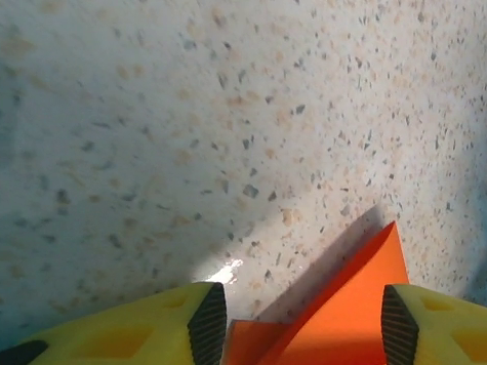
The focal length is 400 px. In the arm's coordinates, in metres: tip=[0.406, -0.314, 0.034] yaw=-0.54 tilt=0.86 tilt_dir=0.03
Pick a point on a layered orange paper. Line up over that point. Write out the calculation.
Layered orange paper: pixel (326, 356)
Spot straight below the gripper: (249, 277)
Error right in the picture ≈ 0.022 m
Error up in the picture ≈ -0.027 m
Picture right, in the arm's axes = (cos(yaw), sin(yaw)) = (cos(-0.54), sin(-0.54)) = (0.858, -0.514)
Picture up, in the arm's axes = (-sin(yaw), cos(yaw)) = (0.514, 0.858)
Move = error right * picture right + error up * picture up = 0.022 * (0.858, -0.514) + (-0.027) * (0.514, 0.858) = (0.005, -0.034) m
Goal = tip + move = (0.406, -0.314) + (0.005, -0.034) = (0.411, -0.348) m
Length of the move = sqrt(0.005^2 + (-0.034)^2) = 0.034 m
Lined up already (within 0.02 m)? 0.034 >= 0.02, so no
